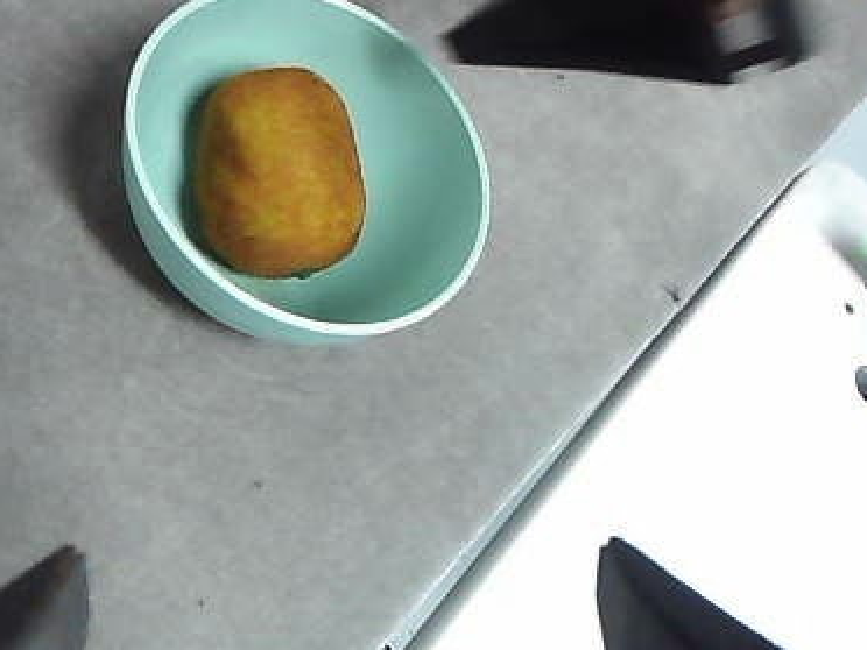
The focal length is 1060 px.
**Question:** The gripper must shift which way to line up with the teal bowl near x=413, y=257, left or right?
**Answer:** right

**Question:** how far forward along the gripper's pointing direction is the teal bowl relative to the finger tips
**Answer:** about 23.1 cm

